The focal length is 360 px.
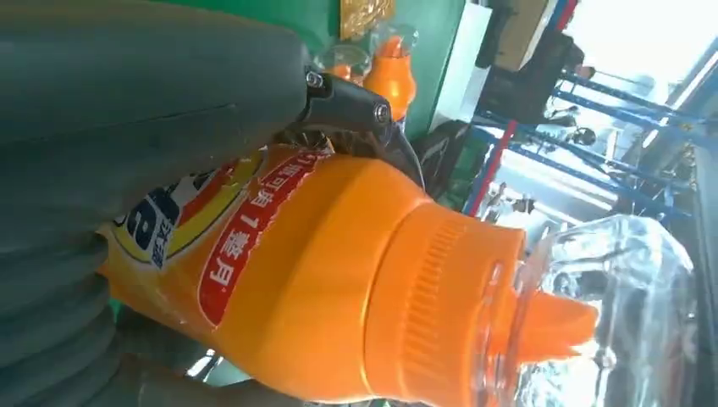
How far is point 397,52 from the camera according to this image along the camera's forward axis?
17.84 inches

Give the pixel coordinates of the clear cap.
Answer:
[593,315]
